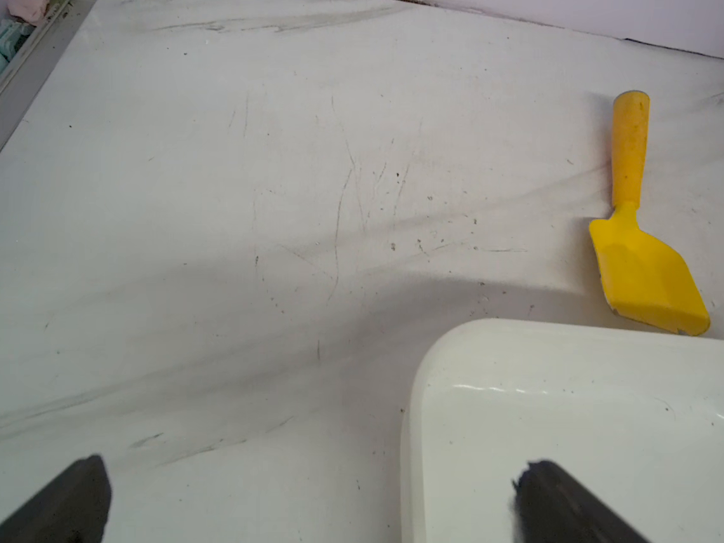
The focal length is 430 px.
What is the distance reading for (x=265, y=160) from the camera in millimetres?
325

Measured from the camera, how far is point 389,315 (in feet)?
0.940

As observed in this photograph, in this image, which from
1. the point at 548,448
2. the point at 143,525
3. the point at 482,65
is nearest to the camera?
the point at 143,525

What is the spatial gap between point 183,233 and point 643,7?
1.577ft

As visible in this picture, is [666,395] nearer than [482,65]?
Yes

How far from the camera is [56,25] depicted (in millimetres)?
373

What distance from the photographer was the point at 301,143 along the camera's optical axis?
13.28 inches

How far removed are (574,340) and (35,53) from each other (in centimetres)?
47.3

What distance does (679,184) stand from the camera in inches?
15.10

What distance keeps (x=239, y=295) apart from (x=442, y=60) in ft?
0.954

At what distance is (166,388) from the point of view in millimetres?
242

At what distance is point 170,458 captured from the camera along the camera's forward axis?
0.228 meters

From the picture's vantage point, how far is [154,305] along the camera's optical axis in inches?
10.28

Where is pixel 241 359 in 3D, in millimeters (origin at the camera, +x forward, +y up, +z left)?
(257, -50, 74)

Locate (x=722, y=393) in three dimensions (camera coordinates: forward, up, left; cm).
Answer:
(28.2, -6.6, -21.2)

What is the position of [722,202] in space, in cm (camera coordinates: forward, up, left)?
(38.2, 5.5, -29.4)

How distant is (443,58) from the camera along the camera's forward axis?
0.411 metres

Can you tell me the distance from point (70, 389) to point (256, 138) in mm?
207

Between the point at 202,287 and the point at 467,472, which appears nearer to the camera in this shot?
the point at 467,472

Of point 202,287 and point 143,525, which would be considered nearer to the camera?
point 143,525

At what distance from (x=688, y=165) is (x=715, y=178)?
2.2 cm

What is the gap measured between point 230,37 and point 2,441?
1.112ft

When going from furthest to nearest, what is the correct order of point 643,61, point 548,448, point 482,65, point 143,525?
point 643,61 > point 482,65 > point 548,448 > point 143,525
